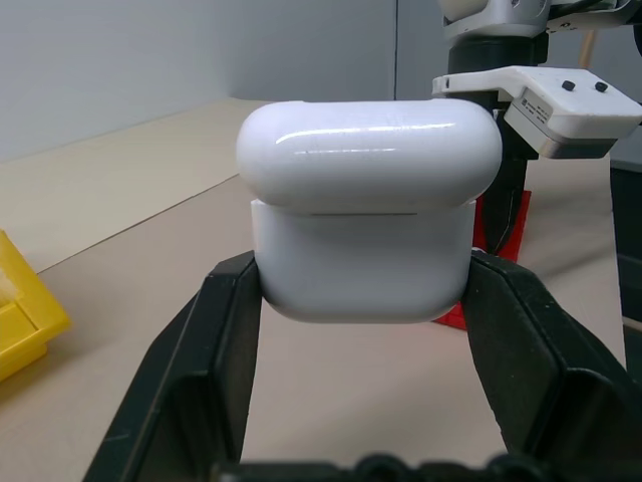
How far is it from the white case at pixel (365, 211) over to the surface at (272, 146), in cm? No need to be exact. It's about 2 cm.
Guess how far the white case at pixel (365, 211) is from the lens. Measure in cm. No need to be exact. Somewhere near 8 cm.
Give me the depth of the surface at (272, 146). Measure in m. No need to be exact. Approximately 0.07 m.
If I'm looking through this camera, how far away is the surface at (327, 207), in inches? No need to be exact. Approximately 3 in.
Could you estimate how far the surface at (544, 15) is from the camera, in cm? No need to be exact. It's 22 cm away.
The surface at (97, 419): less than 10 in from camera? Yes
